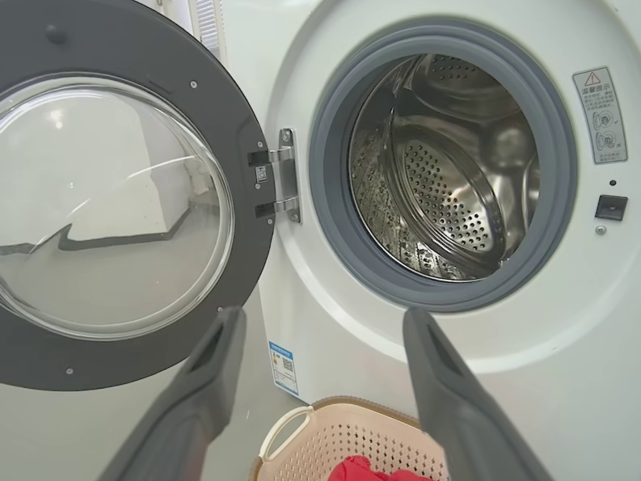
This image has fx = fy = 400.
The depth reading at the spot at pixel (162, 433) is 6.8 cm.
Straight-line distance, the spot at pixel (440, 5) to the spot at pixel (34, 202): 46.5 cm.
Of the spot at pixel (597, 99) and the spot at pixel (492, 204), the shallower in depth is the spot at pixel (597, 99).
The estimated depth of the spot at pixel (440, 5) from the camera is 42.8 cm.
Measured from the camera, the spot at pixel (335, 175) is 62.1 cm away.
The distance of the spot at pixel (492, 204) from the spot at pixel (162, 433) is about 83.8 cm.
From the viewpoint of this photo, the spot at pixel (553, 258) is 42.2 cm away.
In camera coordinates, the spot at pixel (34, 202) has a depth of 41.5 cm.
